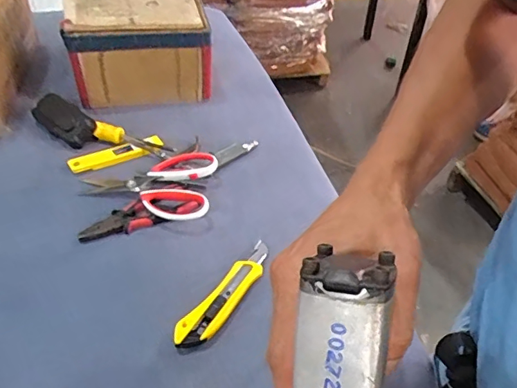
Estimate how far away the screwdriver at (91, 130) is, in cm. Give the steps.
Edges: (39, 100), (165, 158)
Physical size parallel to the image plane ≈ 20.5 cm
Size in pixels = √((165 - 39)² + (158 - 100)²) = 139 px
Focal length ≈ 490 px
Depth = focal length × physical size / size in pixels = 490 × 20.5 / 139 = 72.3 cm
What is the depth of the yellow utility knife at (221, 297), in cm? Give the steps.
Edges: (268, 249), (174, 346)
Physical size parallel to the image plane ≈ 15.5 cm
Size in pixels = √((268 - 174)² + (346 - 249)²) = 135 px
Depth = focal length × physical size / size in pixels = 490 × 15.5 / 135 = 56.3 cm
